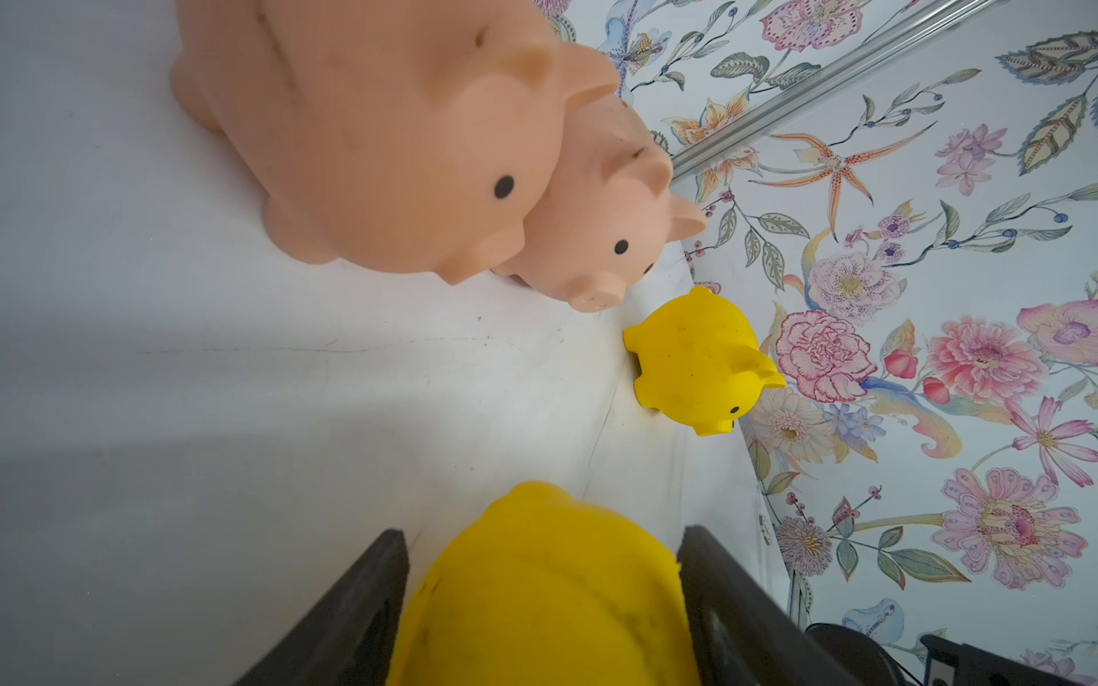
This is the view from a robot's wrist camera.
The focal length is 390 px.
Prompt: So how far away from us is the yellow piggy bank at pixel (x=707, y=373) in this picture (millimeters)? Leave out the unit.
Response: 302

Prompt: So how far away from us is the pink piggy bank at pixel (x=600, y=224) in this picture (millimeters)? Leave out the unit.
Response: 182

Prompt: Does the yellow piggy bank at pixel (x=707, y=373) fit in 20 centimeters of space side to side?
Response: yes

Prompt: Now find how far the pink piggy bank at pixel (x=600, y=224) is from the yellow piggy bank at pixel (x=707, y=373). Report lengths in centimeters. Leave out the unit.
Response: 17.5

